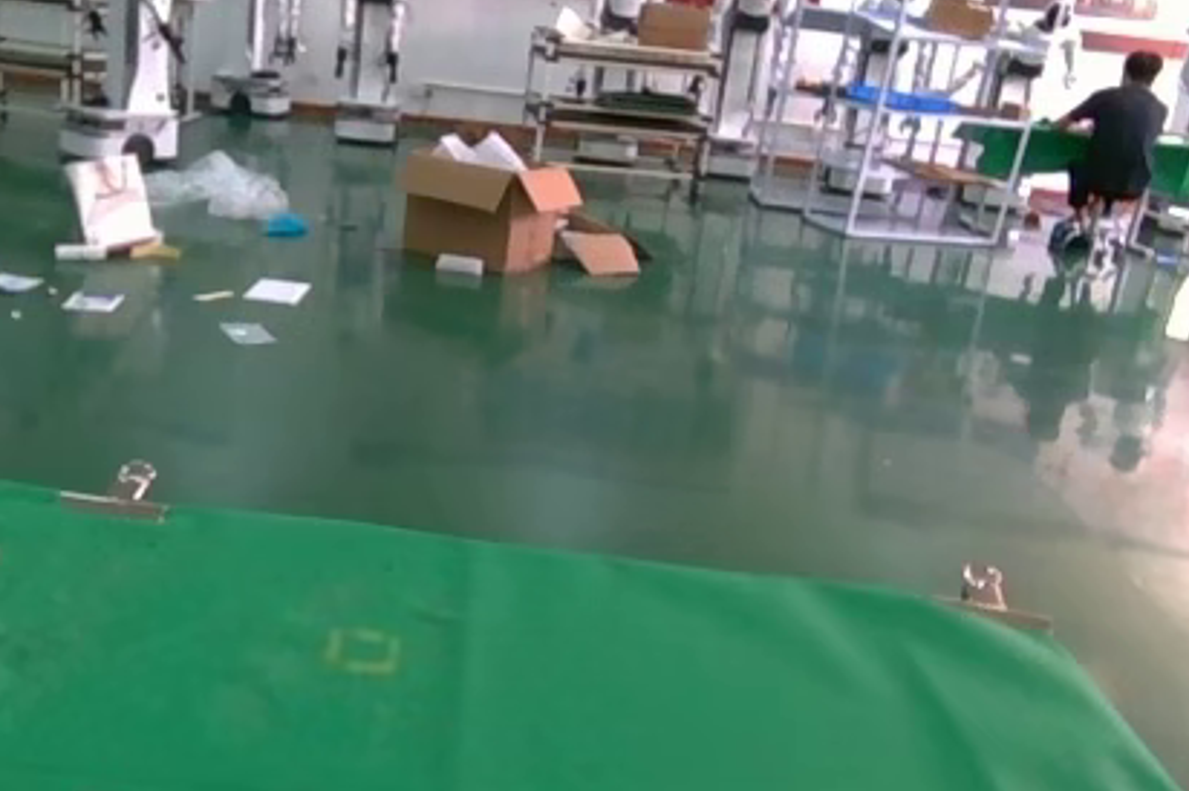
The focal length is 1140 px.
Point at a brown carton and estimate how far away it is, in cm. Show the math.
Position in the image: (468, 209)
Edges: (406, 204), (558, 224)
Span in the image = √((558 - 406)² + (224 - 204)²) = 153 px
Real span ≈ 58.6 cm
Depth = focal length × real span / span in the image = 1140 × 58.6 / 153 = 436.6 cm
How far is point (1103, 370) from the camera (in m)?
4.434
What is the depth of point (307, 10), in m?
7.287
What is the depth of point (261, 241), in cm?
451.4
